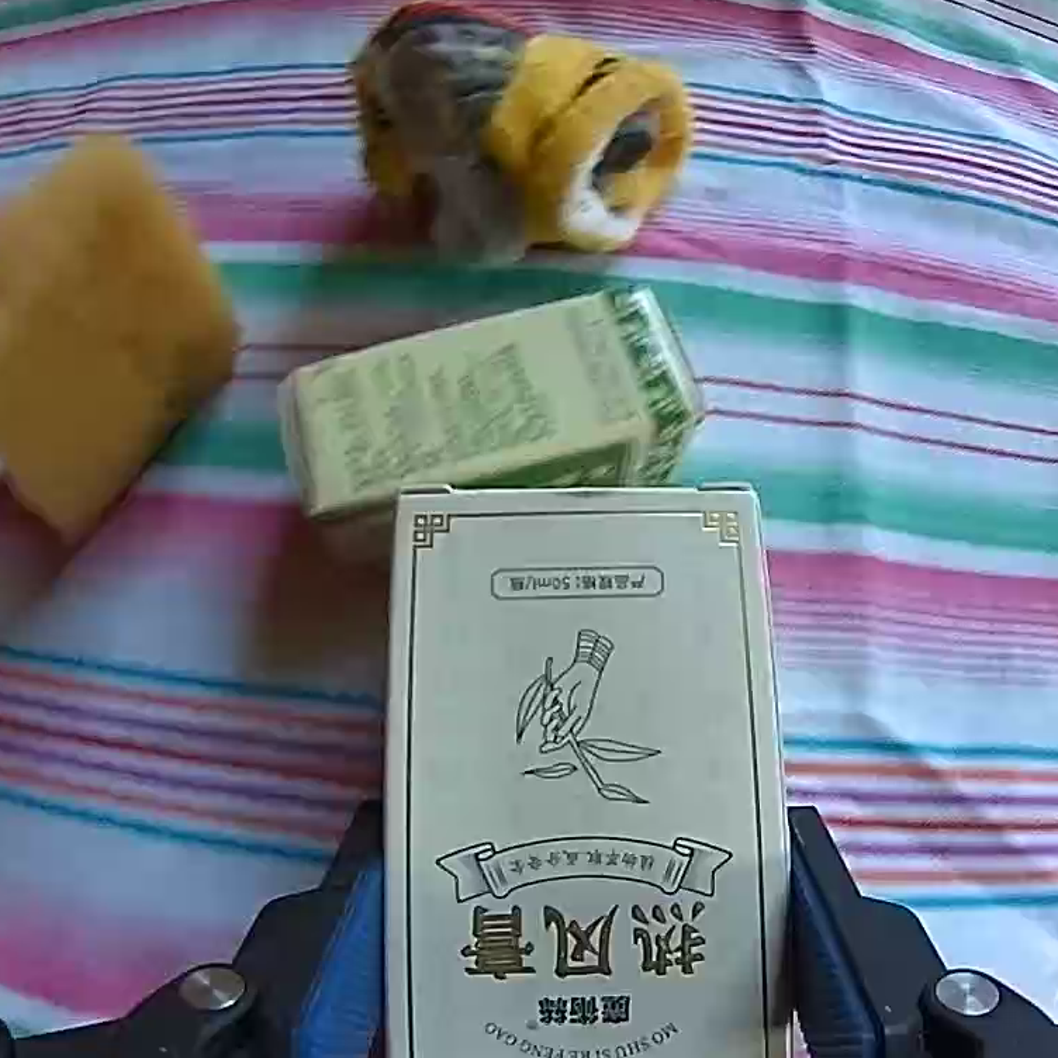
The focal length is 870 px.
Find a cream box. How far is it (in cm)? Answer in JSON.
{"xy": [587, 822], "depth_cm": 10.7}
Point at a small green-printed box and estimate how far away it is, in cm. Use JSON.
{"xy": [495, 421], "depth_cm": 14.6}
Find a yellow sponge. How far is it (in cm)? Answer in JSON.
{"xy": [73, 351], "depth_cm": 12.7}
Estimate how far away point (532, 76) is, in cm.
15.4
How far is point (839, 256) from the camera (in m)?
0.20
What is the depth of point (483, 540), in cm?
11.9
